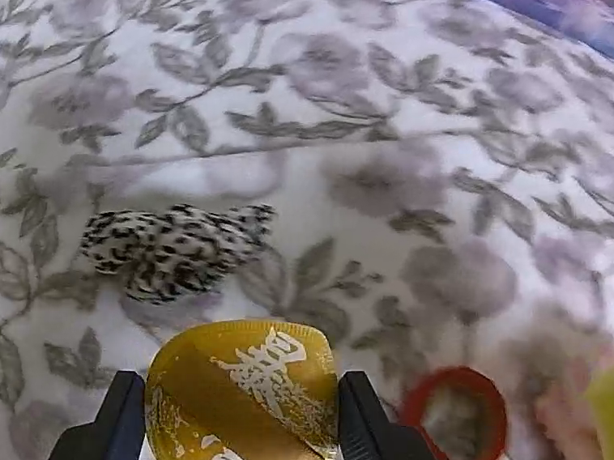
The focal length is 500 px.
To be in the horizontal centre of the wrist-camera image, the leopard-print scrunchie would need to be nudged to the right.
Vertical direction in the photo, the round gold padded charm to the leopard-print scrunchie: up.
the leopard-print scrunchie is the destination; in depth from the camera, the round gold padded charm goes farther
